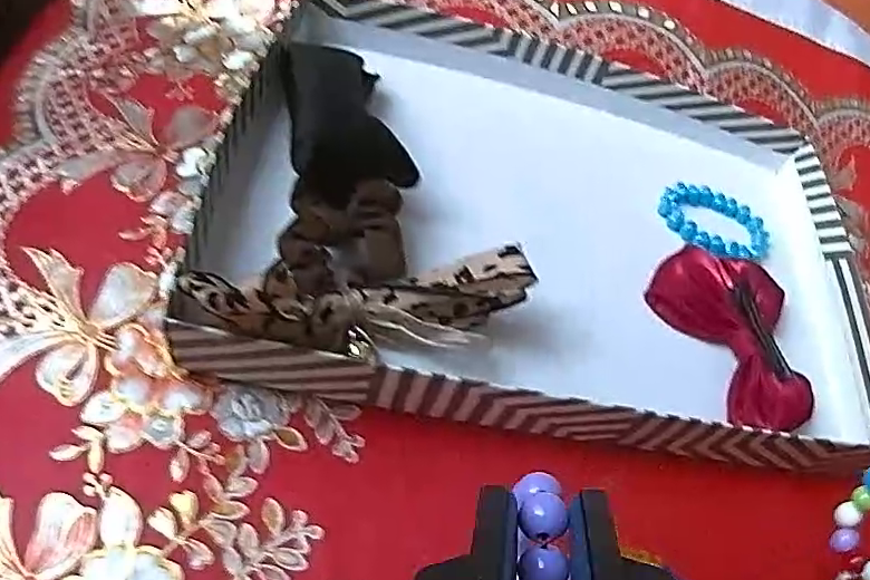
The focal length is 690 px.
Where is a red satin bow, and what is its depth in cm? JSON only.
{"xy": [716, 299], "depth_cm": 33.8}
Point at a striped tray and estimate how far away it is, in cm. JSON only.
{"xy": [456, 385], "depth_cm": 24.1}
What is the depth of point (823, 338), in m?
0.372
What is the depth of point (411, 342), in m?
0.276
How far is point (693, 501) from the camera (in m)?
0.292
